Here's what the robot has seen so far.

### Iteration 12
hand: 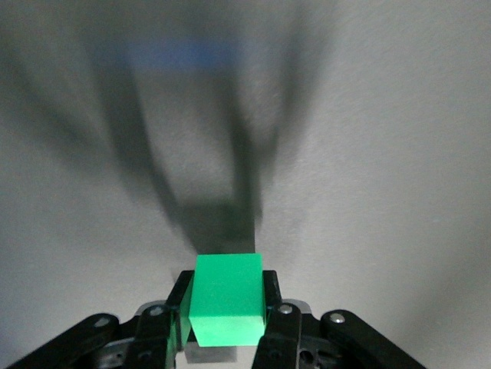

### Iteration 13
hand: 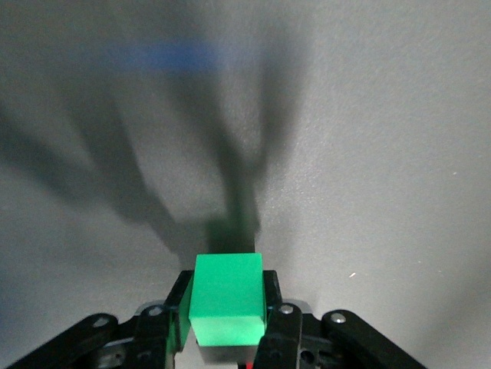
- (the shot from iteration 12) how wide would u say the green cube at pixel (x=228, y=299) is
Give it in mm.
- 34 millimeters
